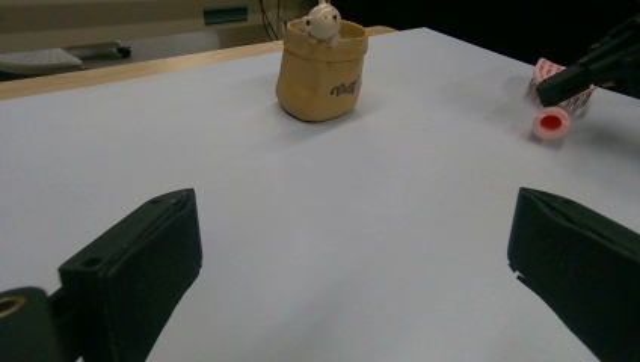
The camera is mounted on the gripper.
Is the surface at <500, 314> in excess of 27cm from the lens? Answer in JSON. Answer: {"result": false}
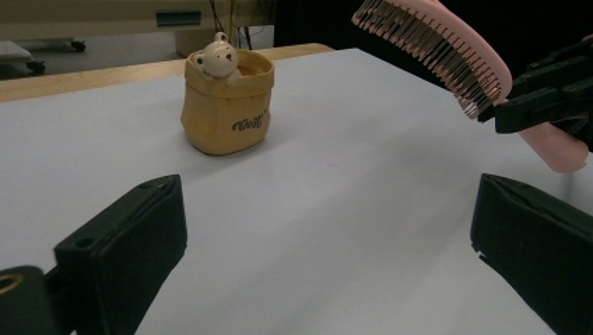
Is the surface at <480, 148> in excess of 83cm from the lens? Answer in JSON. Answer: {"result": false}
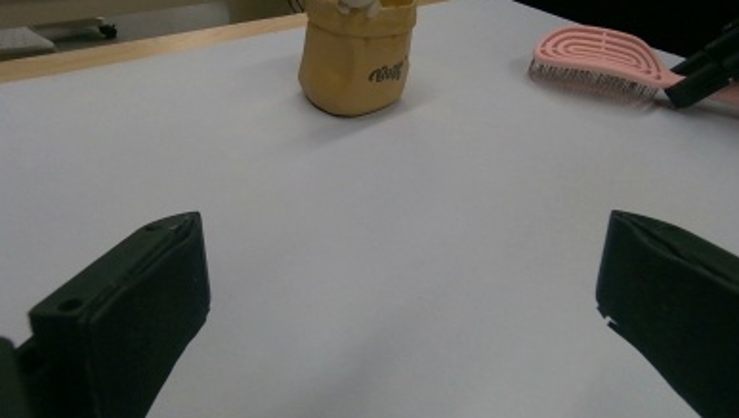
Is the surface at <657, 281> in excess of 10cm from the lens? Answer in JSON. Answer: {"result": false}
